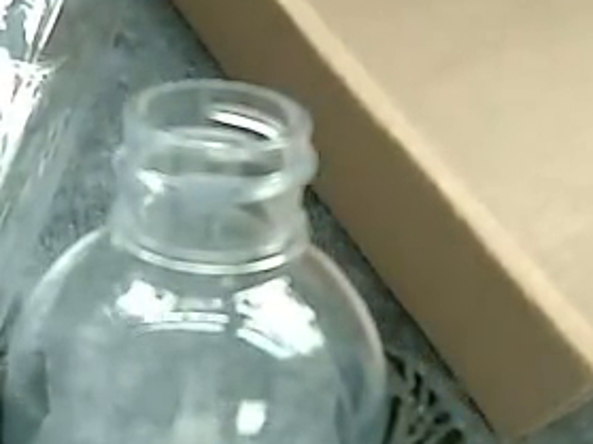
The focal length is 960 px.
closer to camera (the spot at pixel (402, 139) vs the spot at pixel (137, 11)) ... The spot at pixel (402, 139).
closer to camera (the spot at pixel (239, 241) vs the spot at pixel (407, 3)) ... The spot at pixel (239, 241).
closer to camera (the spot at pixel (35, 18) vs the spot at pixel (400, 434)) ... The spot at pixel (400, 434).
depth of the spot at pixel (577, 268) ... 0.21 m.
